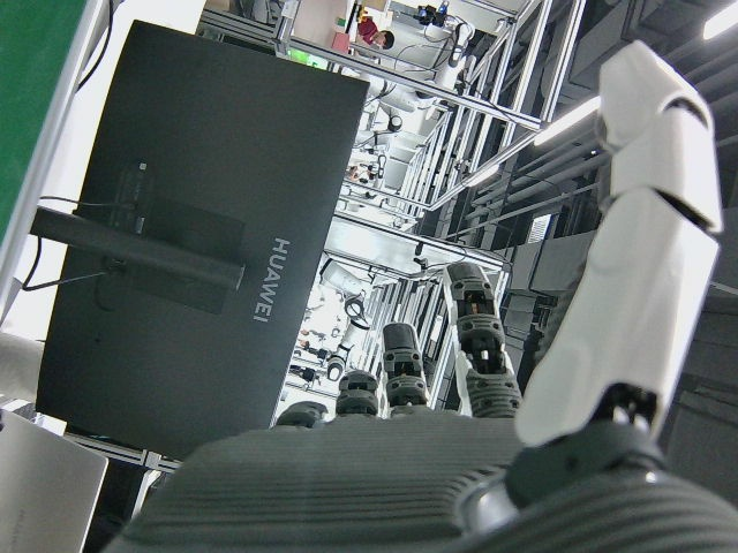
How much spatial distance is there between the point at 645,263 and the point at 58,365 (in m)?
0.77

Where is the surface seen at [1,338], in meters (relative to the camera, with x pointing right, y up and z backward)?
(-0.474, -0.074, -0.685)

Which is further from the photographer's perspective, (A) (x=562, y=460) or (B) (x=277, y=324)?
(B) (x=277, y=324)

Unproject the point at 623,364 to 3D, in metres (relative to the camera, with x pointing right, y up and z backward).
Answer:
(0.033, -0.011, -0.071)

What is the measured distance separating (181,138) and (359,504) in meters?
0.66

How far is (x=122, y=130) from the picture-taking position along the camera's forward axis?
664mm

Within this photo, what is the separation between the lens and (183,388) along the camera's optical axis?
681 millimetres

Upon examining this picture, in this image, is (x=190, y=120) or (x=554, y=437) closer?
(x=554, y=437)

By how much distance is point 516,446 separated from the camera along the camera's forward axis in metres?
0.09

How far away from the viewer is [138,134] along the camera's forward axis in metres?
0.66

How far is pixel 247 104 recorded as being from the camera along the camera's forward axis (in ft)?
2.15

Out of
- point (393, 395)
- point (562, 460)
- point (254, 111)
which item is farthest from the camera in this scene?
point (254, 111)

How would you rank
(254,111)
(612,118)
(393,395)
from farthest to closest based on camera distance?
(254,111) > (393,395) > (612,118)

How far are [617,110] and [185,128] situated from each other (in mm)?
651

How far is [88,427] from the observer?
2.298ft

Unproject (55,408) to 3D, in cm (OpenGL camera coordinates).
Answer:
(-41.3, -16.8, -70.0)

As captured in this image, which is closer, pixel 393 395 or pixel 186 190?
pixel 393 395

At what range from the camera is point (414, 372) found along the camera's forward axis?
232mm

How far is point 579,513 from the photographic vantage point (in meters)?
0.06

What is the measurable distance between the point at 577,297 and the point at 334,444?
4.6 cm

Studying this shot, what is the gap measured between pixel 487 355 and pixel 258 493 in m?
0.12

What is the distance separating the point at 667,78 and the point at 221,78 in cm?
65.3

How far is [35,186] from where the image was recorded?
25.9cm
